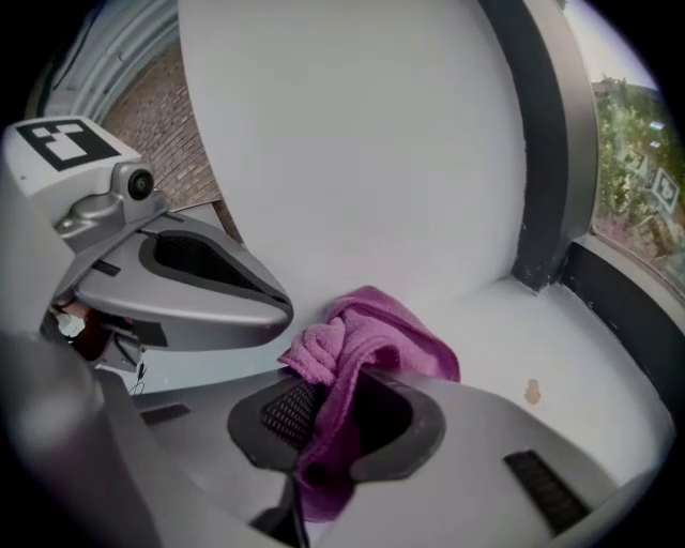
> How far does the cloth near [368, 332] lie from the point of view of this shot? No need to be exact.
95 mm
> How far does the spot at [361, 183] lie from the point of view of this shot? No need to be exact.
92 mm
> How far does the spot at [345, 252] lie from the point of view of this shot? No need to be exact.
113 mm
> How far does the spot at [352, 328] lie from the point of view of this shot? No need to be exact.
97 mm
